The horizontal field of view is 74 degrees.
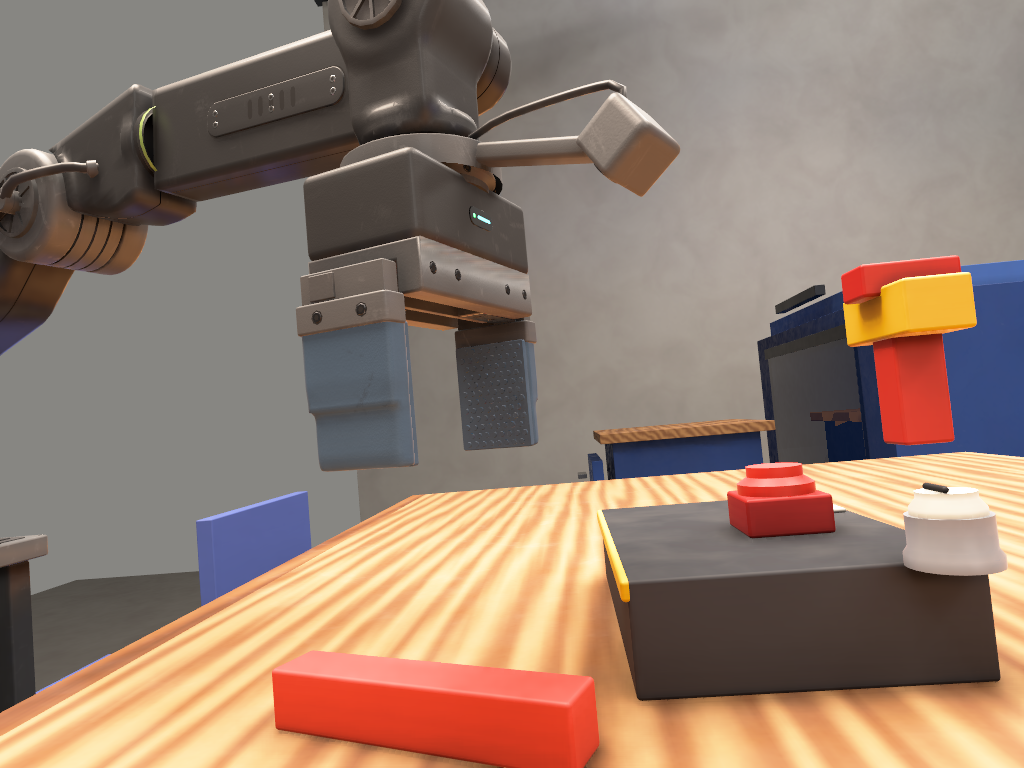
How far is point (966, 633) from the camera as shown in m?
0.303

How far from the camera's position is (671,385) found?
474.5 centimetres

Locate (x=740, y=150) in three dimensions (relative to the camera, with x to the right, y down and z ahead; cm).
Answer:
(159.7, -163.2, 478.0)

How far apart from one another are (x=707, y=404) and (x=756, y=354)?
0.480 metres

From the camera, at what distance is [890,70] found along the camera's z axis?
4.724 m

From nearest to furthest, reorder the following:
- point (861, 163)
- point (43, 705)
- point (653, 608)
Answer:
point (653, 608), point (43, 705), point (861, 163)

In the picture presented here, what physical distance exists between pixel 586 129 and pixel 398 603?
404 millimetres

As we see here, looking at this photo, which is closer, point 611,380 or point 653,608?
point 653,608

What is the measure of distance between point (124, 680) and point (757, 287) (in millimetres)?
4809

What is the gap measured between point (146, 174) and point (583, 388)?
442.7cm

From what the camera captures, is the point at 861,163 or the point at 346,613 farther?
the point at 861,163

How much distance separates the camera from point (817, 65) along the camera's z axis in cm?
476.5

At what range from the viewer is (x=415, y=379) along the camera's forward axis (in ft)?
16.036

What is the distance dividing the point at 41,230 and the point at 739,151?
497.3cm

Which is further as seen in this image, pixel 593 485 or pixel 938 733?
pixel 593 485

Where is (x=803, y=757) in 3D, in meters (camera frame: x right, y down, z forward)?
(0.108, 0.138, 0.254)

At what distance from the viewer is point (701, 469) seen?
2798mm

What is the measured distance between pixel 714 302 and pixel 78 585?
520.3 centimetres

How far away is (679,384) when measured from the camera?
4741 millimetres

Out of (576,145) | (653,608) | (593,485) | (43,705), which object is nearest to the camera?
(576,145)

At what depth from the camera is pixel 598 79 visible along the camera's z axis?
4881 millimetres

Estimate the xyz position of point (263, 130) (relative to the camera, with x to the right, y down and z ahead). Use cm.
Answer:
(-14.0, -14.3, 38.7)

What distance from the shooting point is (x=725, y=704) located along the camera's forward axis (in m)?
0.303
